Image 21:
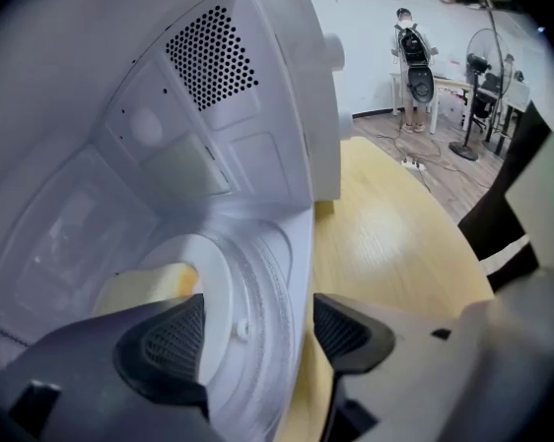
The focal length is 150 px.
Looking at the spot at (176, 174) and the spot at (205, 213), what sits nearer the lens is the spot at (176, 174).
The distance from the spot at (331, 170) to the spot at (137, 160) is 0.22 metres.
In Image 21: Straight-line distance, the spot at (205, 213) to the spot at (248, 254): 0.09 metres.
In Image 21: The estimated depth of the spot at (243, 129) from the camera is 0.09 metres.
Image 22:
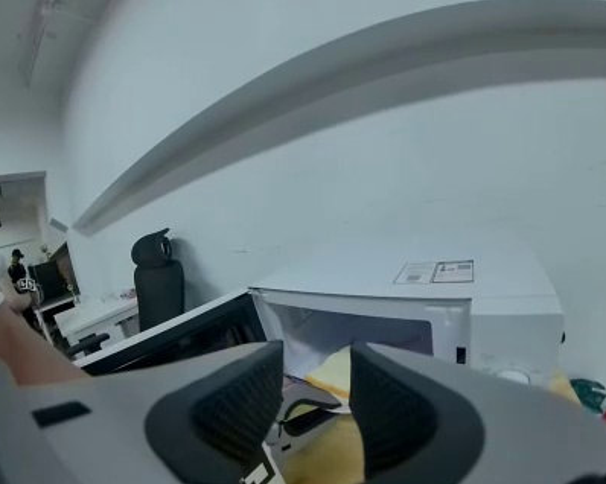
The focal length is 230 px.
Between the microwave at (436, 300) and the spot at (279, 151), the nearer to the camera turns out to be the microwave at (436, 300).
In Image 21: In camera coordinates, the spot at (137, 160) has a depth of 0.12 metres.
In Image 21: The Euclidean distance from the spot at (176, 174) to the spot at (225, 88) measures 0.10 metres.
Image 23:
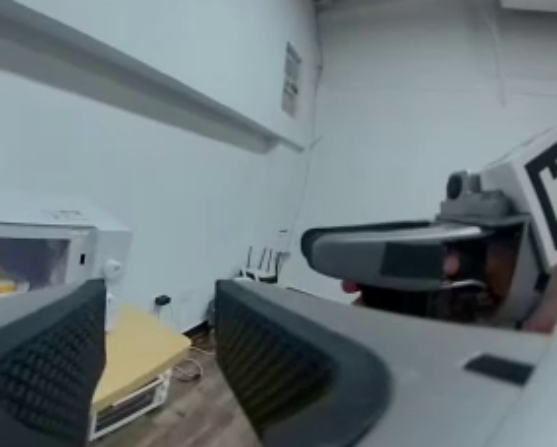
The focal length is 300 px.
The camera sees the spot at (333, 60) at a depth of 2.99 metres.
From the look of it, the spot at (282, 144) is 2.70 metres from the camera.
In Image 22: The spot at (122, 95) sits 0.91 metres from the camera.
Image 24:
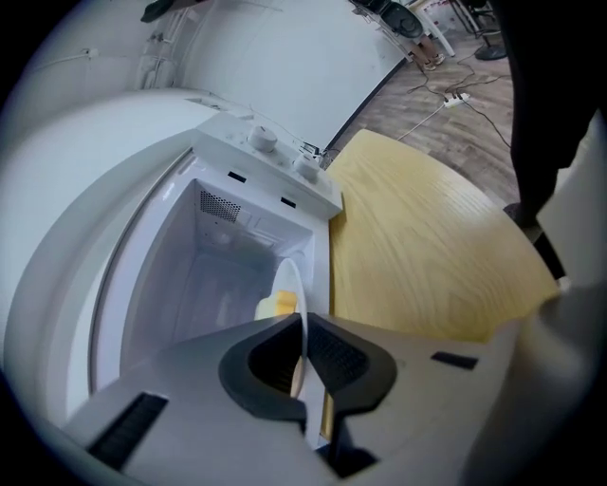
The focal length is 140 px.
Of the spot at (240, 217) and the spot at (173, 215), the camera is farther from the spot at (240, 217).
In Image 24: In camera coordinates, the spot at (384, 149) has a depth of 0.21 metres.
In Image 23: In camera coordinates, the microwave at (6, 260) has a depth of 0.57 metres.
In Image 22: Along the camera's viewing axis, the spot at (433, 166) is 0.54 metres out.
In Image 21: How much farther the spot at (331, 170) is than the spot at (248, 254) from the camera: 0.03 metres.
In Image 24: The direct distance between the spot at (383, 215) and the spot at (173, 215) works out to 0.26 metres.
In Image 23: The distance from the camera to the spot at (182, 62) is 1.06 metres.
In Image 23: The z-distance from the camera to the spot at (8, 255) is 0.58 metres.
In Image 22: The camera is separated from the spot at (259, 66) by 0.54 metres.
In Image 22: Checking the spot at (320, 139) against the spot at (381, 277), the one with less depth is the spot at (381, 277).
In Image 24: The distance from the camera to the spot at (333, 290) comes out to 0.21 metres.
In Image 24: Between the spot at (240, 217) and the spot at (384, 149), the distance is 0.27 metres.
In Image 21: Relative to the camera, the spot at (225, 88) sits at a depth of 0.07 metres.
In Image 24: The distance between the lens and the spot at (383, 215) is 0.18 metres.
